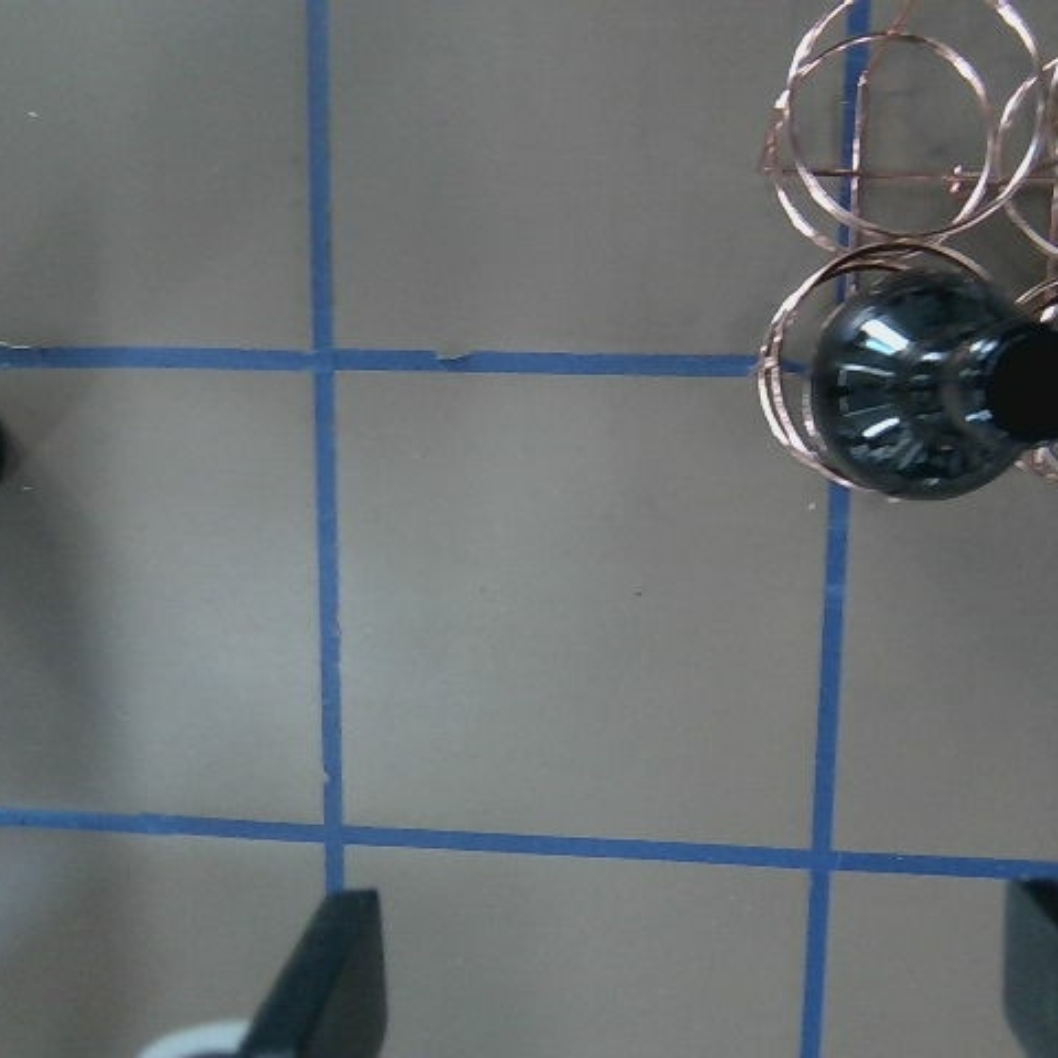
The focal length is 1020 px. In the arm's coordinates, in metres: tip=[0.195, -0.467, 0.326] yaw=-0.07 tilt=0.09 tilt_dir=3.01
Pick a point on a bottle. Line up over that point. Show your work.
Bottle: at (937, 380)
Spot straight below the gripper: (698, 589)
Offset right in the picture ≈ 0.062 m
Offset up in the picture ≈ 0.086 m
Picture right, in the arm's axes = (cos(yaw), sin(yaw)) = (cos(-0.07), sin(-0.07)) = (0.998, -0.070)
Picture up, in the arm's axes = (-sin(yaw), cos(yaw)) = (0.070, 0.998)
Move = offset right × picture right + offset up × picture up = 0.062 × (0.998, -0.070) + 0.086 × (0.070, 0.998) = (0.068, 0.081) m
New position = tip + move = (0.195, -0.467) + (0.068, 0.081) = (0.263, -0.386) m
Length of the move = √(0.068² + 0.081²) = 0.106 m
Already lined up (within 0.02 m)? 0.106 ≥ 0.02, so no
